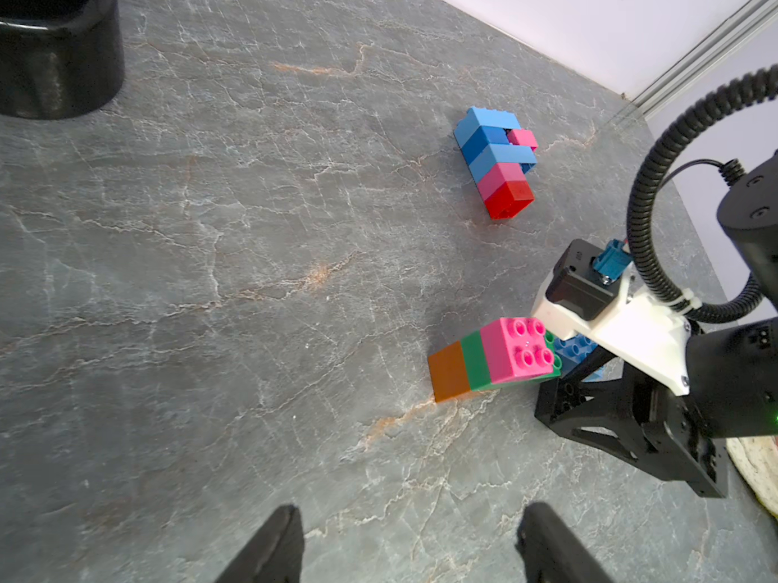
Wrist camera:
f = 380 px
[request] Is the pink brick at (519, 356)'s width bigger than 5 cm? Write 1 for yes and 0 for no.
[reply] 0
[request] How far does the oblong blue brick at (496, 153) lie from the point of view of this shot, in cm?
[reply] The distance from the camera to the oblong blue brick at (496, 153) is 35.3 cm.
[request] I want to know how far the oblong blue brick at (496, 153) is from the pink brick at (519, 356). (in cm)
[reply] From the oblong blue brick at (496, 153) to the pink brick at (519, 356) it is 22.0 cm.
